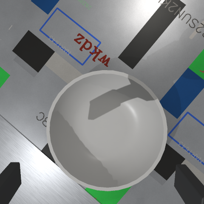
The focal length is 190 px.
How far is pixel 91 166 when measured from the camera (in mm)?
179

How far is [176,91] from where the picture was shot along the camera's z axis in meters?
0.19

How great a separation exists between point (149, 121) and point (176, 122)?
32 mm

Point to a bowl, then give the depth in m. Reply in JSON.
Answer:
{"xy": [106, 130], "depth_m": 0.187}

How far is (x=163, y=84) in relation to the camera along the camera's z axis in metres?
0.19

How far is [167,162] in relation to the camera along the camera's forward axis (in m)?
0.19

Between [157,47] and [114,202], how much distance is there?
15.9 centimetres

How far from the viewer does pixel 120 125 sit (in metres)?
0.19

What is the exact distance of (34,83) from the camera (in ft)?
0.64

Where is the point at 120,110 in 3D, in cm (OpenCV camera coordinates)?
(1.8, 0.8, 18.7)

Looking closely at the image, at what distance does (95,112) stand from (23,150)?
34.08 inches

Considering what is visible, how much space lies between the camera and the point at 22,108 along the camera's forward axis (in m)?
0.19

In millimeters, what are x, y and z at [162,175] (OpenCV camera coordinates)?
(59, 71, 189)

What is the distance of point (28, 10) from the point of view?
0.639ft

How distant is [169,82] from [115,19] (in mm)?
82
